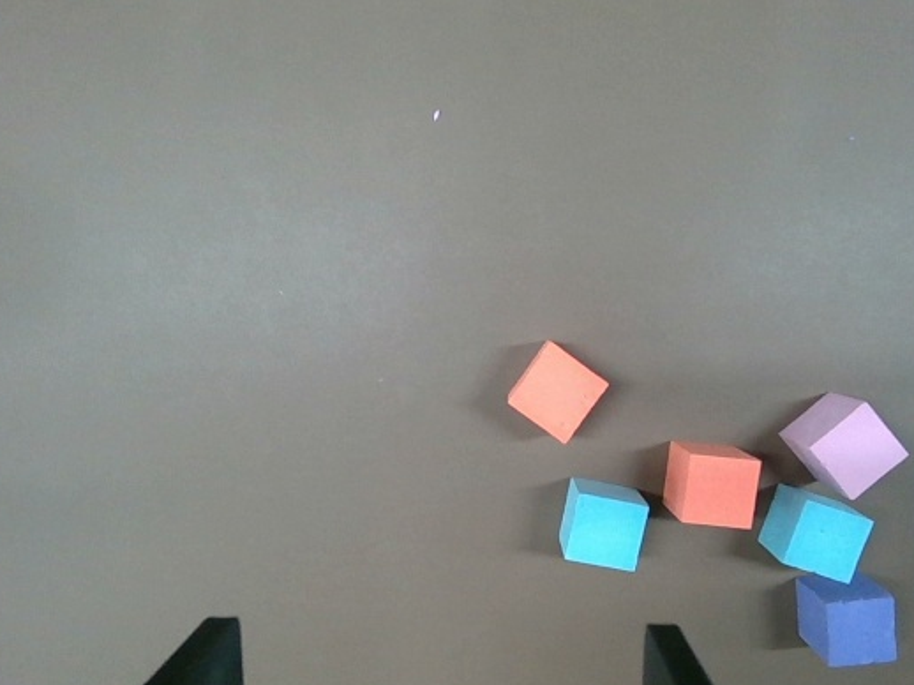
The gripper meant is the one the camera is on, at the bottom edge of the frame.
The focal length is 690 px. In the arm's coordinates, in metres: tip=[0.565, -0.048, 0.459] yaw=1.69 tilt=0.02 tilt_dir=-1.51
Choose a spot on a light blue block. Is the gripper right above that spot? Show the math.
Light blue block: pixel (606, 516)
Where the gripper would land: (486, 425)
Gap right in the image ≈ 0.100 m
Gap up in the image ≈ -0.072 m
Image right, in the arm's axes = (cos(yaw), sin(yaw)) = (cos(1.69), sin(1.69)) = (-0.119, 0.993)
Image up, in the arm's axes = (-sin(yaw), cos(yaw)) = (-0.993, -0.119)
Move = gap right × image right + gap up × image up = 0.100 × (-0.119, 0.993) + (-0.072) × (-0.993, -0.119) = (0.060, 0.108) m
New position = tip + move = (0.565, -0.048) + (0.060, 0.108) = (0.625, 0.060) m
Distance to move = √(0.060² + 0.108²) = 0.124 m
Lined up (within 0.02 m)? 0.124 ≥ 0.02, so no
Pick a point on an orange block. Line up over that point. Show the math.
Orange block: pixel (558, 389)
Where the gripper would land: (486, 425)
Gap right in the image ≈ 0.061 m
Gap up in the image ≈ 0.036 m
Image right, in the arm's axes = (cos(yaw), sin(yaw)) = (cos(1.69), sin(1.69)) = (-0.119, 0.993)
Image up, in the arm's axes = (-sin(yaw), cos(yaw)) = (-0.993, -0.119)
Move = gap right × image right + gap up × image up = 0.061 × (-0.119, 0.993) + 0.036 × (-0.993, -0.119) = (-0.043, 0.056) m
New position = tip + move = (0.565, -0.048) + (-0.043, 0.056) = (0.522, 0.008) m
Distance to move = √((-0.043)² + 0.056²) = 0.071 m
Lined up before the move (within 0.02 m)? 0.071 ≥ 0.02, so no
